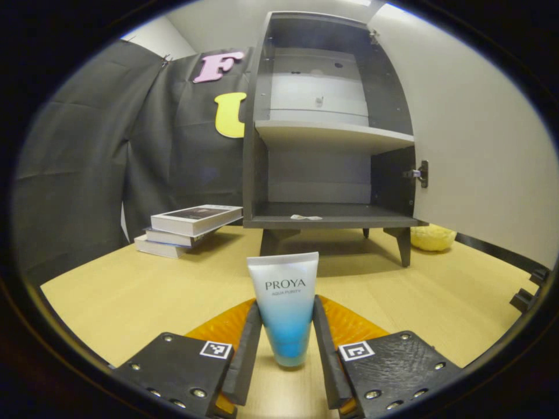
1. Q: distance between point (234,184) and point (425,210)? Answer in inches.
29.9 inches.
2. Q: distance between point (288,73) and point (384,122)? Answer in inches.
17.5 inches.
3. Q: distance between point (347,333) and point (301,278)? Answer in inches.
2.1 inches.
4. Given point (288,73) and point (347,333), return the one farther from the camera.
Point (288,73).
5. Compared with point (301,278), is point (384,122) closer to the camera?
No.
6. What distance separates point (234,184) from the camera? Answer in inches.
33.2 inches.
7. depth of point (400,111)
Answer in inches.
13.6 inches.
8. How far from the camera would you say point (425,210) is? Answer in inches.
11.3 inches.
